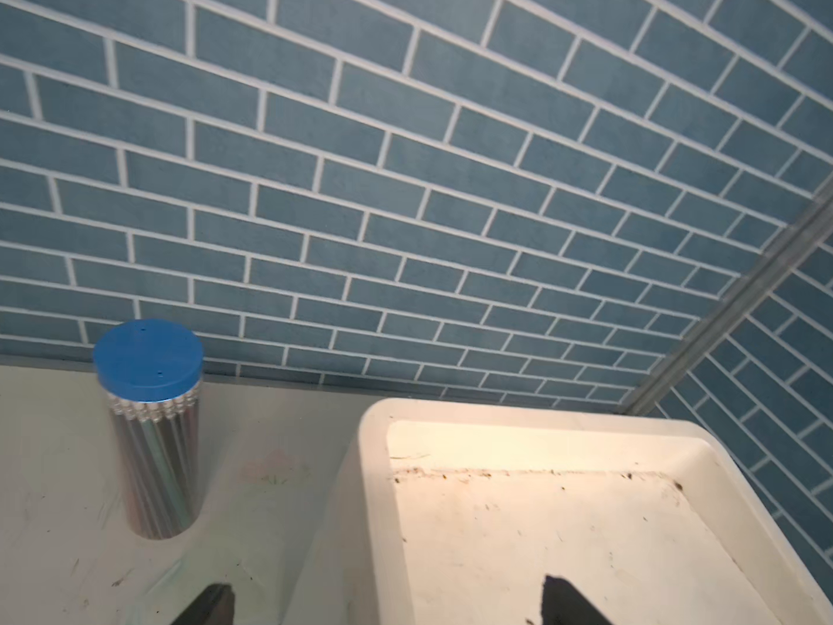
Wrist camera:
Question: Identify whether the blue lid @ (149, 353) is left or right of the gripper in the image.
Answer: left

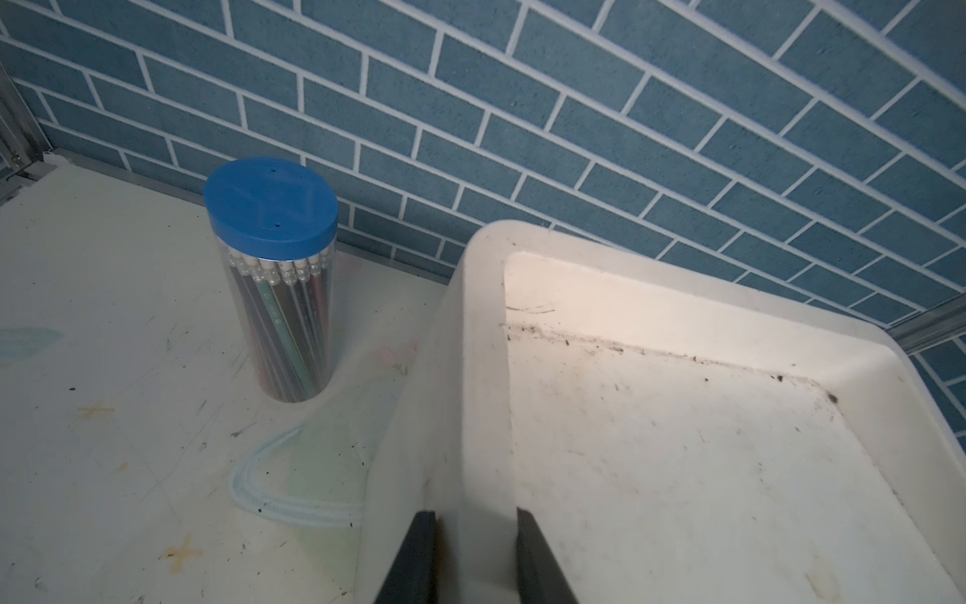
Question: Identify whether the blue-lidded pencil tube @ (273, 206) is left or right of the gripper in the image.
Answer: left

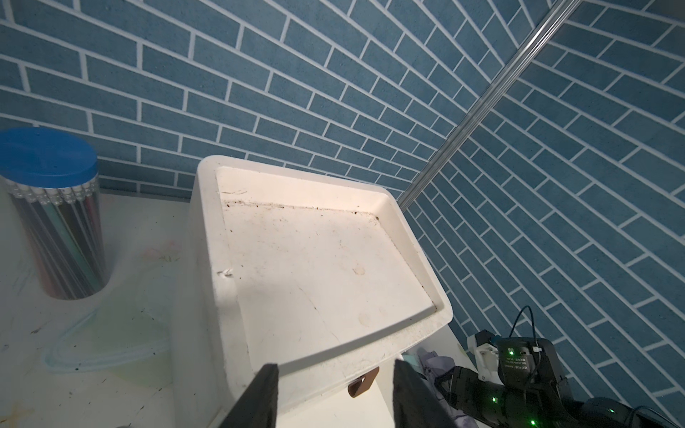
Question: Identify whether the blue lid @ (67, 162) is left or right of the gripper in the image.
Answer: left

